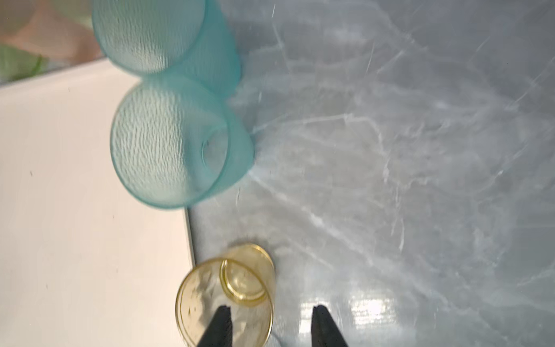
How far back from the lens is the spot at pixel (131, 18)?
about 0.168 m

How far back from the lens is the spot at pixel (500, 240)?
about 0.243 m

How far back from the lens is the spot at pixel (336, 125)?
about 0.262 m

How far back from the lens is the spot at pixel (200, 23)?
about 0.161 m

